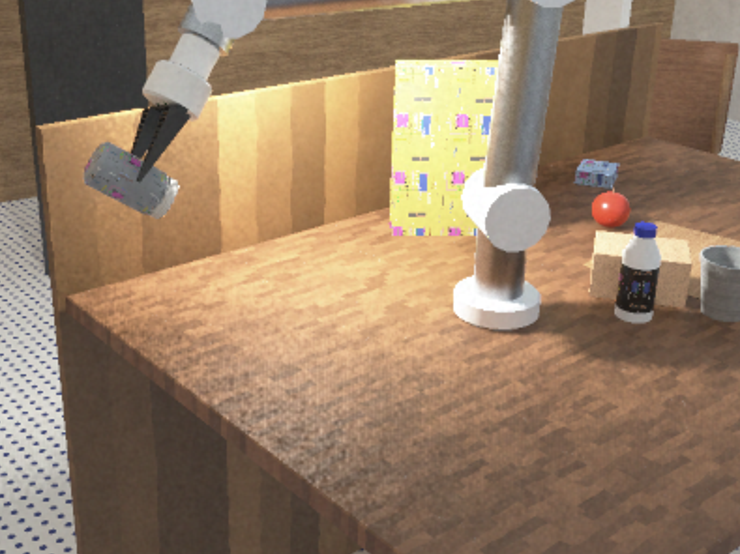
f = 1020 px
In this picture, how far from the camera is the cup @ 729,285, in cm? 144
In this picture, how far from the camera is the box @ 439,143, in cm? 168
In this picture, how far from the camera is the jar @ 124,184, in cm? 125
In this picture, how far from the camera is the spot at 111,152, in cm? 124
